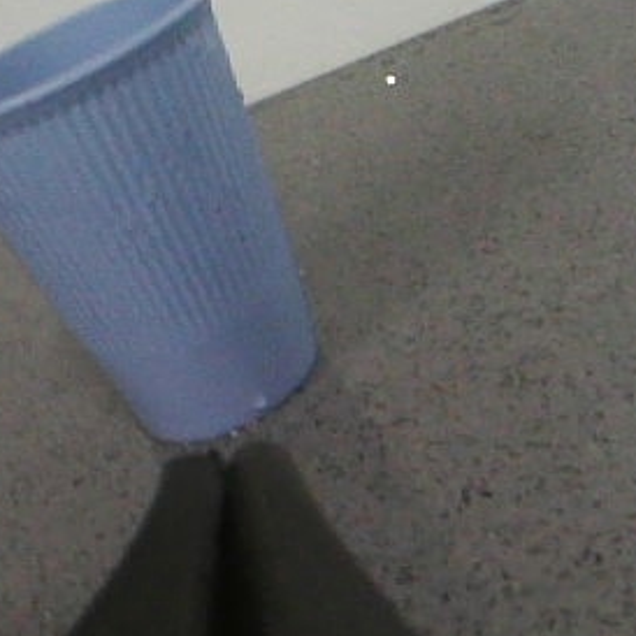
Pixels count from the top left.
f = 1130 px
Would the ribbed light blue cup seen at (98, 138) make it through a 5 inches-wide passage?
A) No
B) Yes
B)

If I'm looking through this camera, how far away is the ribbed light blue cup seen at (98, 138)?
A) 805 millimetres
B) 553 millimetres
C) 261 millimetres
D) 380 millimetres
C)

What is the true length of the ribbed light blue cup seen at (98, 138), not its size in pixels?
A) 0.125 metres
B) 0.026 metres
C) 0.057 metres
A)

